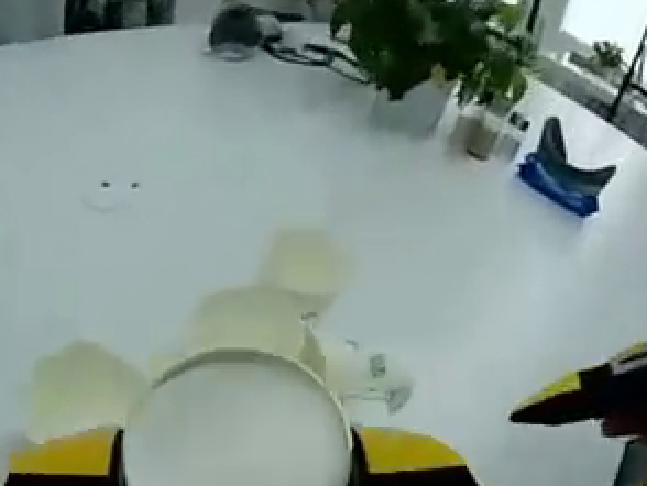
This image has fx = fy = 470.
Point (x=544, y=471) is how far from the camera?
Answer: 34.8 cm
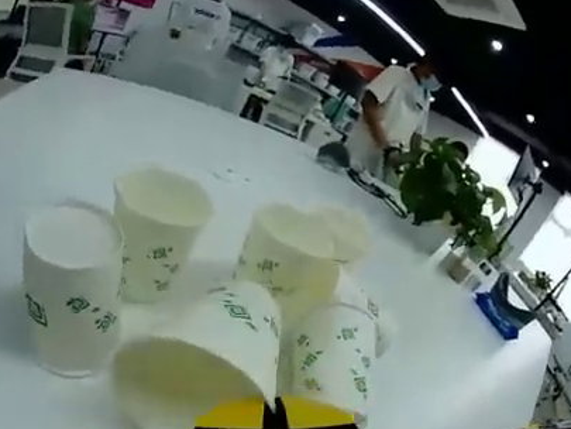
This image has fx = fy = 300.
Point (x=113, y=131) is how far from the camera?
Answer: 43.9 cm
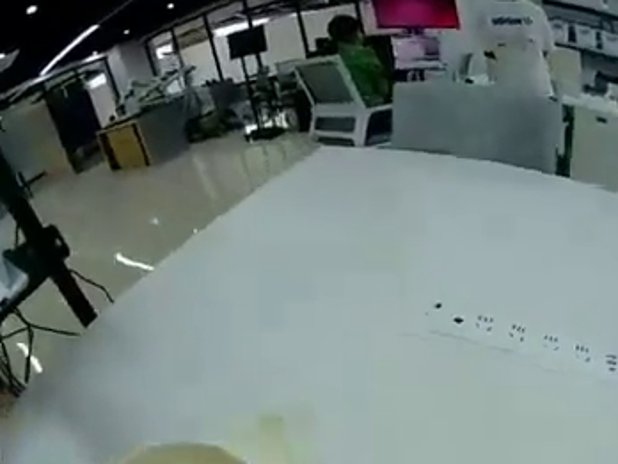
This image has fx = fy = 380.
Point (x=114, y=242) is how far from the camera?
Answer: 265.9 cm
